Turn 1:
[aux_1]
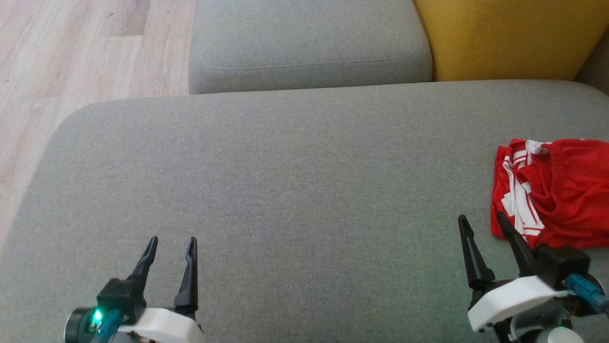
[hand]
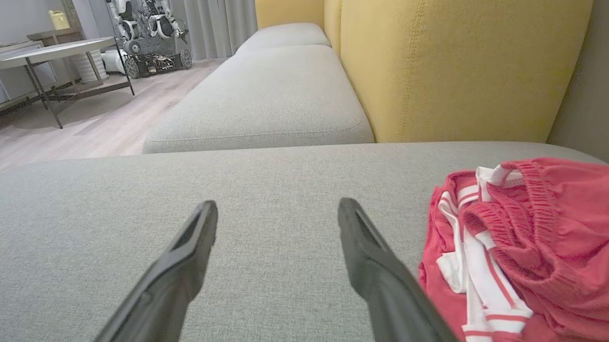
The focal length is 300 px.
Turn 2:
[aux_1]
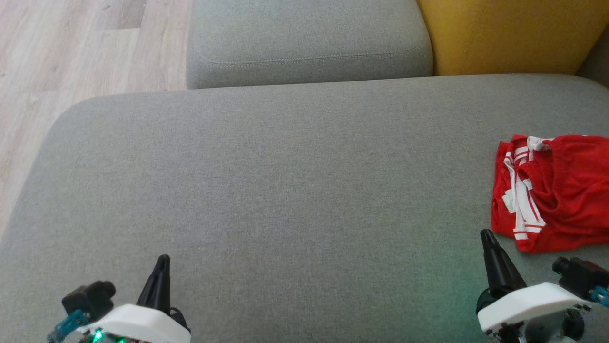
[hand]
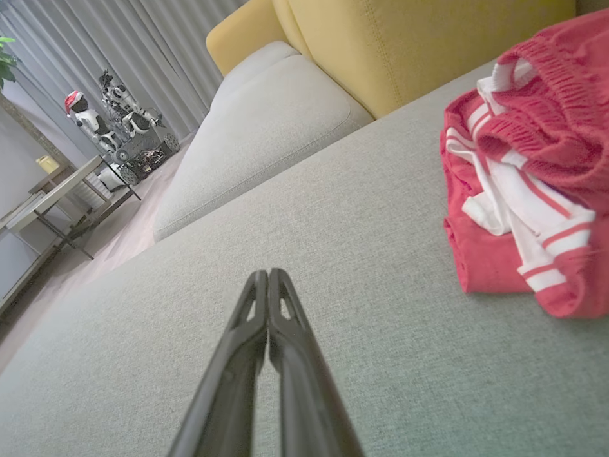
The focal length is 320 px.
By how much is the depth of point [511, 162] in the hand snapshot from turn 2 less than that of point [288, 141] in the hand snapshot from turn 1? 44.1 cm
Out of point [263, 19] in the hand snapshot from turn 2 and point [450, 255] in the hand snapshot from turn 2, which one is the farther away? Point [263, 19] in the hand snapshot from turn 2
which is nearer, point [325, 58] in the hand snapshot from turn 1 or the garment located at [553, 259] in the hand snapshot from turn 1 The garment located at [553, 259] in the hand snapshot from turn 1
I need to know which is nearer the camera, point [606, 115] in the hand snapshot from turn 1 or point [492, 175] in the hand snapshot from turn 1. Point [492, 175] in the hand snapshot from turn 1
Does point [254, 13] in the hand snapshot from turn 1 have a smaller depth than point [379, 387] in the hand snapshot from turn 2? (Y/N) N
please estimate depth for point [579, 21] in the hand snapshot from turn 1 50.6 cm
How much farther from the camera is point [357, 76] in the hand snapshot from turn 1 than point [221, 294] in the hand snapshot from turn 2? 68.0 cm
